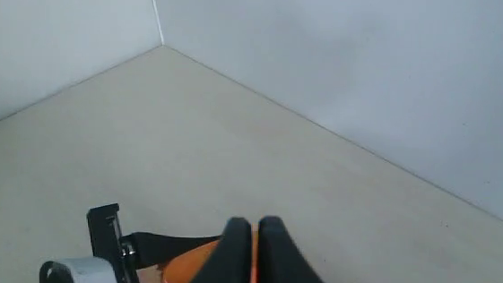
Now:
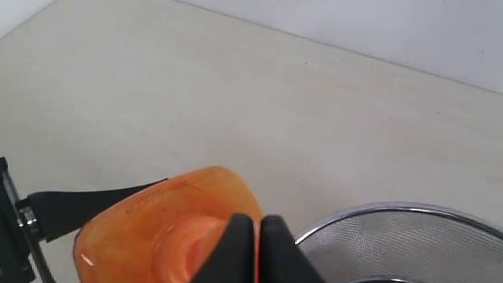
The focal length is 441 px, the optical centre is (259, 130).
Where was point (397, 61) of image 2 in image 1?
[416, 172]
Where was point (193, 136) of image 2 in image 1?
[234, 202]
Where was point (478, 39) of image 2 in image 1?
[485, 171]
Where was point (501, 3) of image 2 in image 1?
out of view
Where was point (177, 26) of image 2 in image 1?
[231, 103]
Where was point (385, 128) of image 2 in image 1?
[399, 228]
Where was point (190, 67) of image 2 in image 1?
[238, 141]
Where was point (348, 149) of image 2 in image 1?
[366, 240]
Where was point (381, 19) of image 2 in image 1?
[408, 136]
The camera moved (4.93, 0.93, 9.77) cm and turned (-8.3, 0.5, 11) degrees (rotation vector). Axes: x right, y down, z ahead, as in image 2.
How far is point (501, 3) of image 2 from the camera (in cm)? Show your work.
In image 1: out of view, so can't triangulate
Estimated depth ≈ 40.0 cm
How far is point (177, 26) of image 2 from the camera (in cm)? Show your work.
In image 1: (231, 103)
Lens distortion: small
Without the rotation = (231, 103) rotated by (8.3, -0.5, -11) degrees = (216, 45)
Parallax in x = 216 − 177 = 39 px
Pixels from centre = 216 − 259 = -43 px
Depth = (focal length × move right − pixels from centre × move ahead) / parallax = (441 × 4.93 − (-43) × 9.77) / 39 = (2174.13 − (-420.11)) / 39 = 2594.24 / 39 = 66.5 cm
